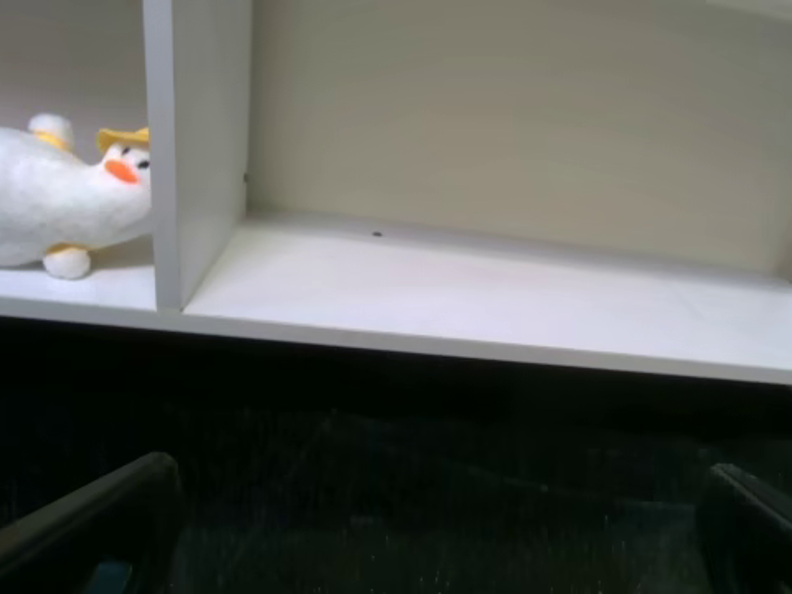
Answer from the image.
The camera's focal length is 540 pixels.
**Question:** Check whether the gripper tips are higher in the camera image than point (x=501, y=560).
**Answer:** yes

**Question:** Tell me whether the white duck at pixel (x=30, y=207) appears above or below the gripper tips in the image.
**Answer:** above

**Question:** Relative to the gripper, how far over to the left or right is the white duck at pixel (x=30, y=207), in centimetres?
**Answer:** left: 22.7 cm

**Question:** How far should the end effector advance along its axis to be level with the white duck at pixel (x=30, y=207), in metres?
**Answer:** approximately 0.205 m

